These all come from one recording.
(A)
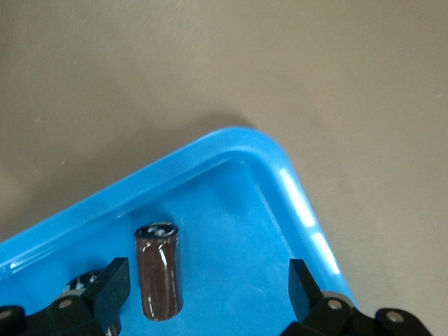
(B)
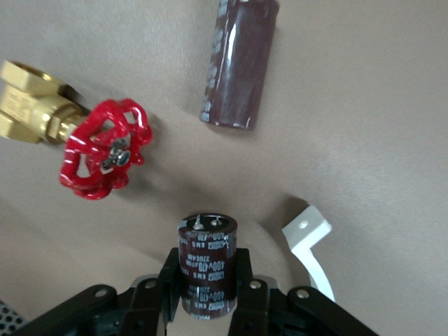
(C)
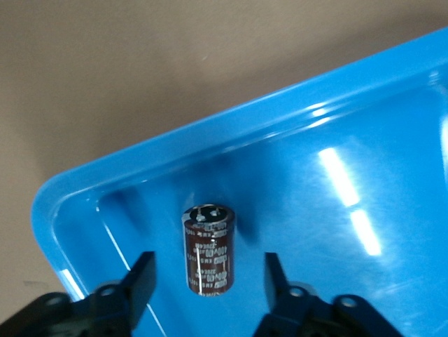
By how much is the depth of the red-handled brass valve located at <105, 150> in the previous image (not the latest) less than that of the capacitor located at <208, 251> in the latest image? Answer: 1.2 inches.
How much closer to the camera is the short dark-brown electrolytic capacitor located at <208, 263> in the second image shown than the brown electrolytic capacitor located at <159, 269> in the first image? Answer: 1.4 inches.
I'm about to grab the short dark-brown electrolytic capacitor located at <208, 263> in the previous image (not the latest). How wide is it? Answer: 1.1 inches.
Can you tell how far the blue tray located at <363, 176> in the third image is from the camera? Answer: 6.0 inches.
